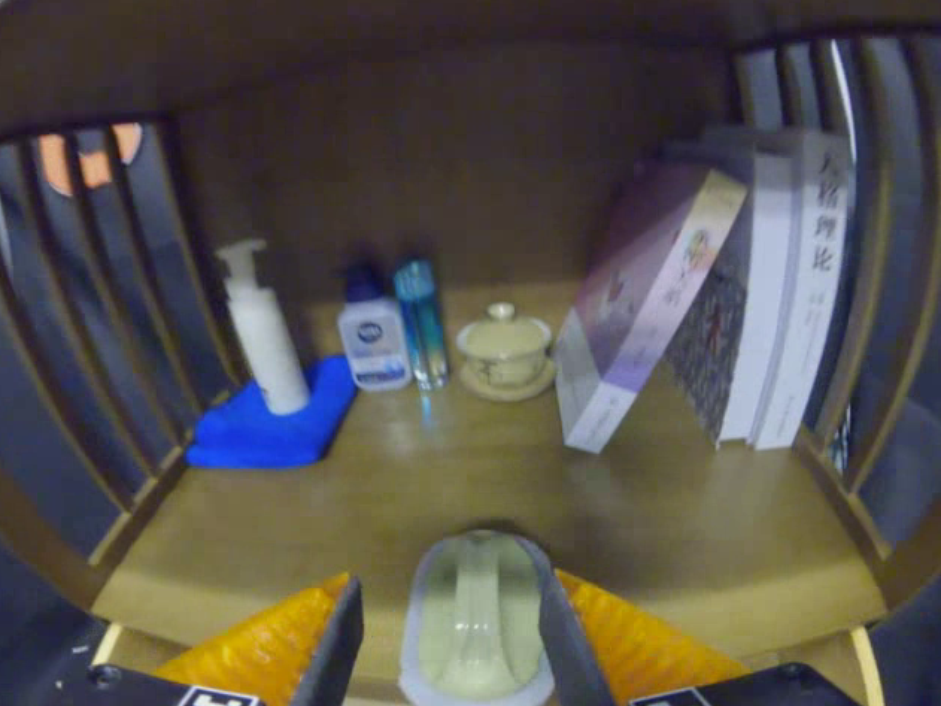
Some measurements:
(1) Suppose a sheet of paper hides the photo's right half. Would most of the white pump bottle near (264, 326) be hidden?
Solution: No
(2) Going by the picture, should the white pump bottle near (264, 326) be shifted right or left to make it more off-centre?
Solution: Left
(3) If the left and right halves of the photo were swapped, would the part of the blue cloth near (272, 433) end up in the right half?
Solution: Yes
